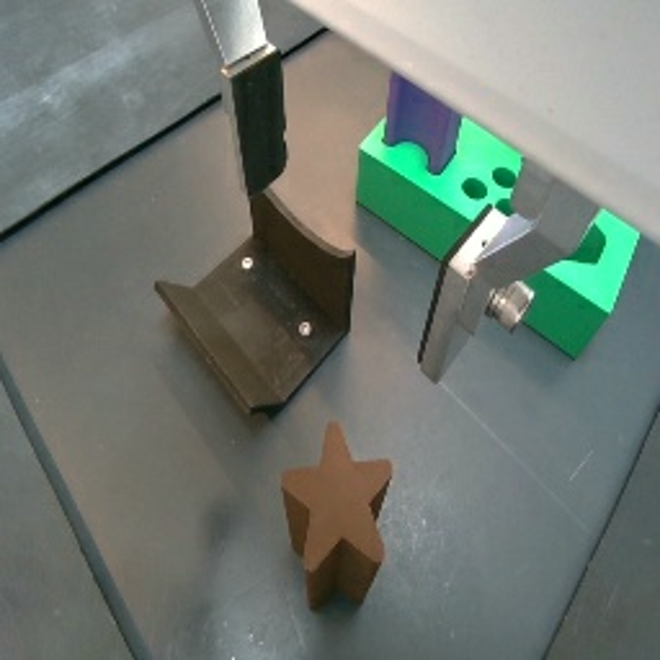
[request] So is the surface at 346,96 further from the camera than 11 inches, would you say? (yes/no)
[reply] yes
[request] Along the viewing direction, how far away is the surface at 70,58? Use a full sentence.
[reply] In camera coordinates, the surface at 70,58 has a depth of 413 millimetres.
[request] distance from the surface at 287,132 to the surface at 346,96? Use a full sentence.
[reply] Measured point to point, the surface at 287,132 and the surface at 346,96 are 90 millimetres apart.
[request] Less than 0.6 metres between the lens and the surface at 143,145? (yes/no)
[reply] yes
